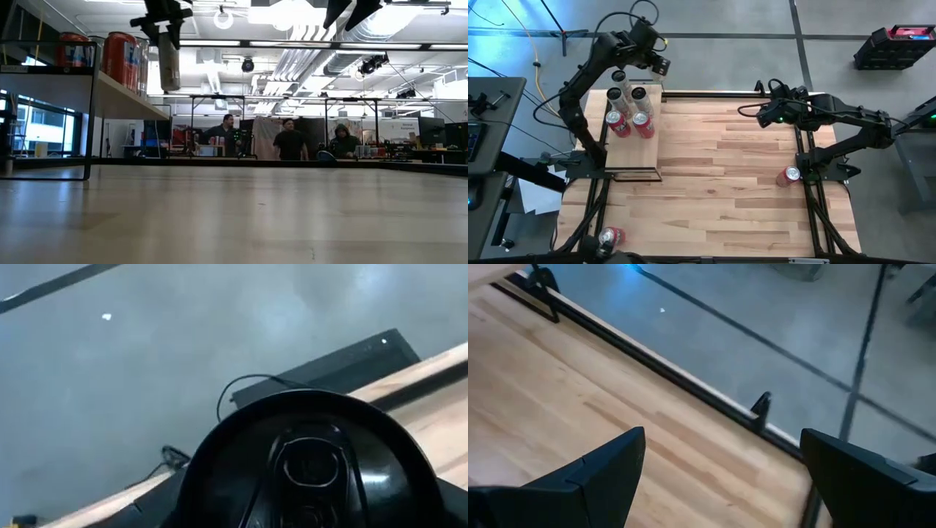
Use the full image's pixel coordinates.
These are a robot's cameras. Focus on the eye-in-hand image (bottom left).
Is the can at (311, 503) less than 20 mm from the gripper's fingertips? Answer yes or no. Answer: no
